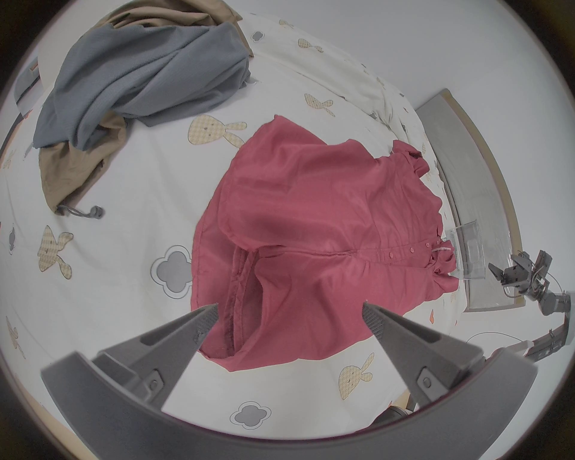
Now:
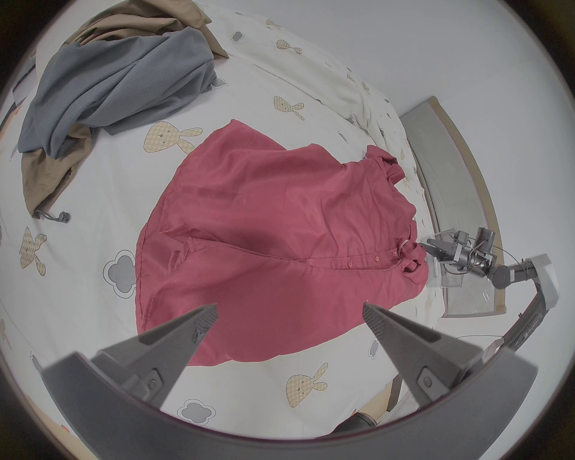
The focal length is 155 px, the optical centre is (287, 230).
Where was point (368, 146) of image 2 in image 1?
[394, 141]
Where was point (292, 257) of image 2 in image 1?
[346, 247]
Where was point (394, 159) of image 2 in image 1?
[419, 153]
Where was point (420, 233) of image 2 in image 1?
[445, 225]
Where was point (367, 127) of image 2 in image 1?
[389, 122]
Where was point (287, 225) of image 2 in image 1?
[339, 217]
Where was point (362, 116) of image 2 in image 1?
[384, 112]
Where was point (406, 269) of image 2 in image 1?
[437, 261]
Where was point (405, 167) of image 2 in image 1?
[428, 160]
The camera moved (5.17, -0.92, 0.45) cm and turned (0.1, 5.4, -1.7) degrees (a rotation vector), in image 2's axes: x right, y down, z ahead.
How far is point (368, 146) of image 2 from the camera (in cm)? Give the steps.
Same point in image 1: (394, 141)
Lens distortion: too large to triangulate
Estimated depth ≈ 38.5 cm
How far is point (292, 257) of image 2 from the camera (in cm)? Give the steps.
Same point in image 1: (346, 247)
Lens distortion: small
With the camera's turn undone = (346, 247) rotated by (-0.1, -5.4, 1.7) degrees = (329, 248)
Shift in x = 329 - 292 = 37 px
Pixels from centre = 329 - 287 = 42 px
Depth = (focal length · move right - pixels from centre · move ahead) / shift = (155 · 5.17 - 42 · 0.45) / 37 = (801.35 - 18.9) / 37 = 782.45 / 37 = 21.1 cm
